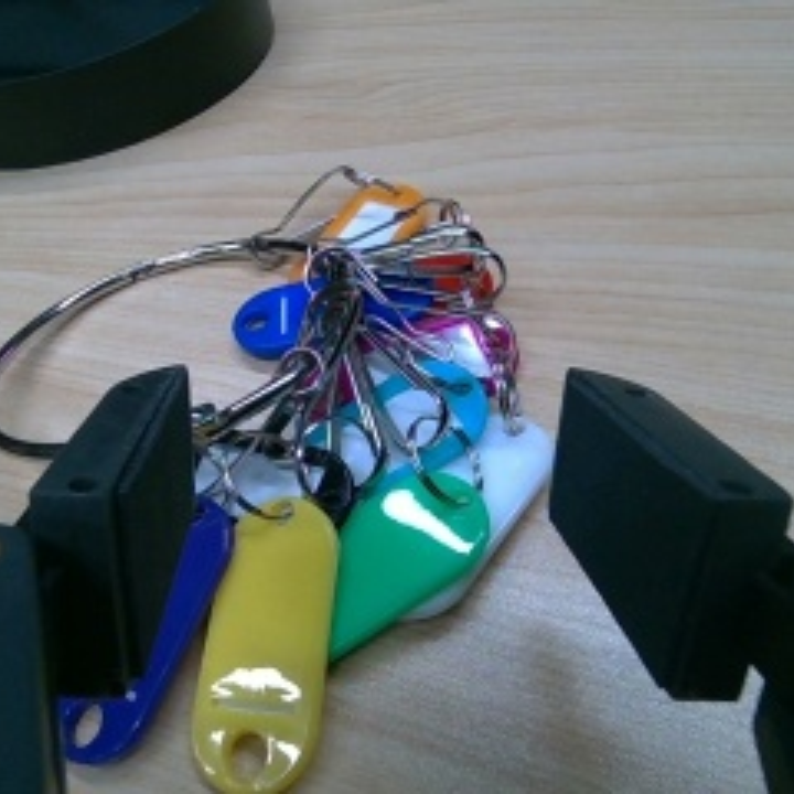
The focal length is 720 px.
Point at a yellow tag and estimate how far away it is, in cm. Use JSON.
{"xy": [256, 716], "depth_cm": 10.9}
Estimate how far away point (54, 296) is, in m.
0.197
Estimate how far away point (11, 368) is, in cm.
18.0
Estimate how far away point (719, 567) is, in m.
0.070
